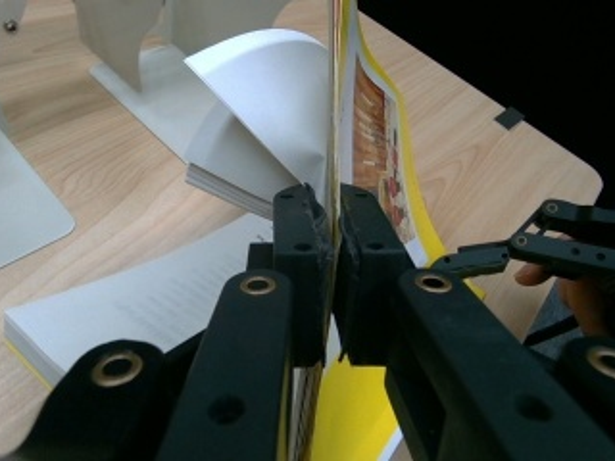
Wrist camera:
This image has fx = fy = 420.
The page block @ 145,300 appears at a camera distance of 23 cm.
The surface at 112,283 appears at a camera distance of 23 cm.
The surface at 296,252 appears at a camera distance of 8 cm.
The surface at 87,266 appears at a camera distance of 23 cm.
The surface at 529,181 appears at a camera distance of 42 cm.
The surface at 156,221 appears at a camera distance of 26 cm.
